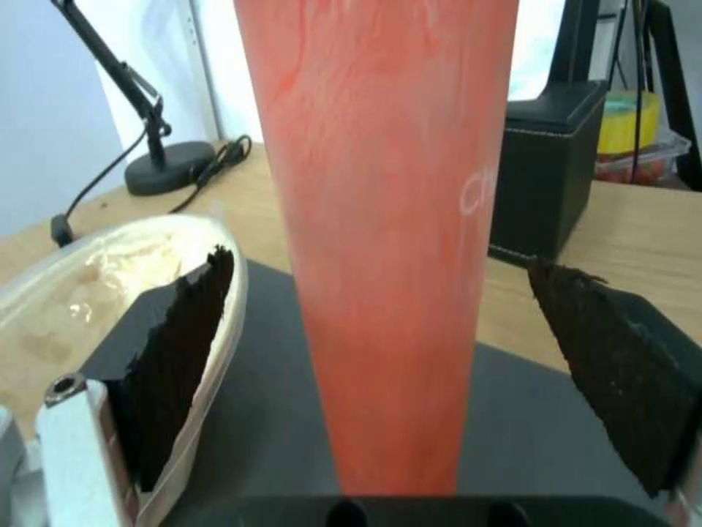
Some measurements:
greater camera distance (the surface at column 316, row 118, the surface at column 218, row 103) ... The surface at column 218, row 103.
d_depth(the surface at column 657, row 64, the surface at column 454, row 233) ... 158 centimeters.
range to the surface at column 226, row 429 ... 21 centimeters.
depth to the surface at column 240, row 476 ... 19 centimeters.
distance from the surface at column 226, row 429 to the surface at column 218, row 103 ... 67 centimeters.
